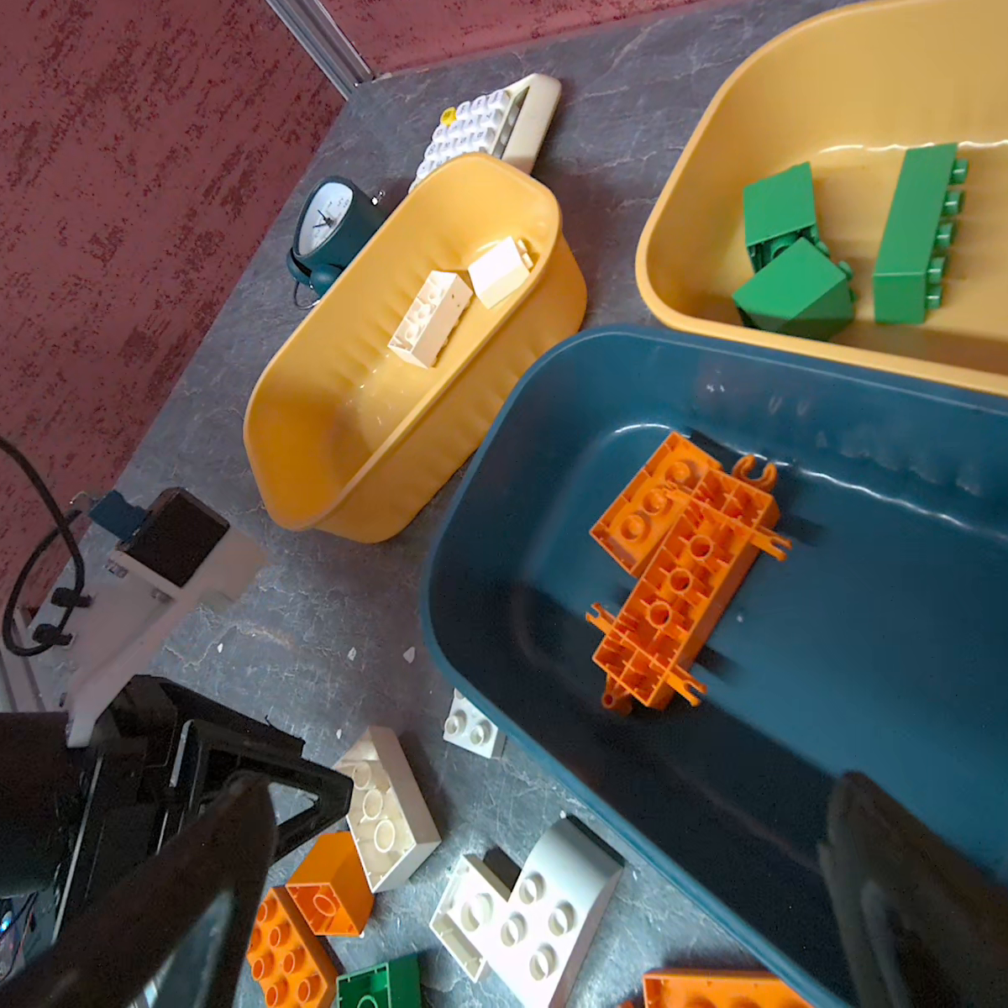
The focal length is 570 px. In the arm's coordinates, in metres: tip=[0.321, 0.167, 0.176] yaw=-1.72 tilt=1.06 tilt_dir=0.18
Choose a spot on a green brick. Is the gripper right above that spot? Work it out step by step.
Green brick: pixel (911, 260)
Spot straight below the gripper: (747, 828)
Error right in the image ≈ 0.104 m
Error up in the image ≈ 0.189 m
Image right, in the arm's axes = (cos(yaw), sin(yaw)) = (cos(-1.72), sin(-1.72)) = (-0.149, -0.989)
Image up, in the arm's axes = (-sin(yaw), cos(yaw)) = (0.989, -0.149)
Move = error right × image right + error up × image up = 0.104 × (-0.149, -0.989) + 0.189 × (0.989, -0.149) = (0.171, -0.131) m
New position = tip + move = (0.321, 0.167) + (0.171, -0.131) = (0.492, 0.036) m
Length of the move = √(0.171² + (-0.131)²) = 0.215 m
Lined up (within 0.02 m)? 0.215 ≥ 0.02, so no
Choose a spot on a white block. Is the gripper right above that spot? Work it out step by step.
White block: pixel (391, 821)
Spot straight below the gripper: (747, 828)
Error right in the image ≈ -0.166 m
Error up in the image ≈ 0.002 m
Image right, in the arm's axes = (cos(yaw), sin(yaw)) = (cos(-1.72), sin(-1.72)) = (-0.149, -0.989)
Image up, in the arm's axes = (-sin(yaw), cos(yaw)) = (0.989, -0.149)
Move = error right × image right + error up × image up = -0.166 × (-0.149, -0.989) + 0.002 × (0.989, -0.149) = (0.027, 0.164) m
New position = tip + move = (0.321, 0.167) + (0.027, 0.164) = (0.348, 0.331) m
Length of the move = √(0.027² + 0.164²) = 0.166 m
Lined up (within 0.02 m)? 0.166 ≥ 0.02, so no
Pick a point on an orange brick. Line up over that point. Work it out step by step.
Orange brick: pixel (328, 887)
Spot straight below the gripper: (747, 828)
Error right in the image ≈ -0.195 m
Error up in the image ≈ -0.024 m
Image right, in the arm's axes = (cos(yaw), sin(yaw)) = (cos(-1.72), sin(-1.72)) = (-0.149, -0.989)
Image up, in the arm's axes = (-sin(yaw), cos(yaw)) = (0.989, -0.149)
Move = error right × image right + error up × image up = -0.195 × (-0.149, -0.989) + (-0.024) × (0.989, -0.149) = (0.005, 0.196) m
New position = tip + move = (0.321, 0.167) + (0.005, 0.196) = (0.326, 0.363) m
Length of the move = √(0.005² + 0.196²) = 0.196 m
Lined up before the move (within 0.02 m)? 0.196 ≥ 0.02, so no
